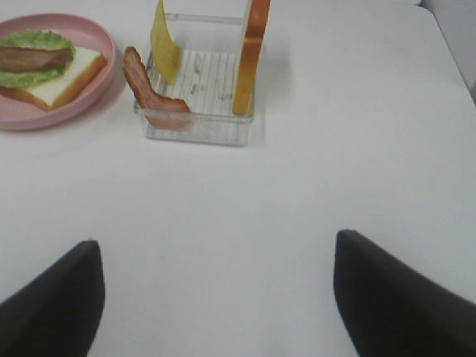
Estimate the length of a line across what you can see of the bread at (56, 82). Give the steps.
True span ≈ 11.4 cm
Endpoints: (22, 100), (104, 57)
Apparent span = √((104 - 22)² + (100 - 57)²) = 93 px
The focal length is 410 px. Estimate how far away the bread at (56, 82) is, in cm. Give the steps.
Distance from the camera = focal length × true span / apparent span = 410 × 11.4 / 93 = 50.3 cm
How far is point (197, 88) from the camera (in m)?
0.53
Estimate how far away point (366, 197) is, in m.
0.43
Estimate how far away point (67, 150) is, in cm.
46.0
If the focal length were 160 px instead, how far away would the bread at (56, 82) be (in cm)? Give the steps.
Distance from the camera = focal length × true span / apparent span = 160 × 11.4 / 93 = 19.6 cm
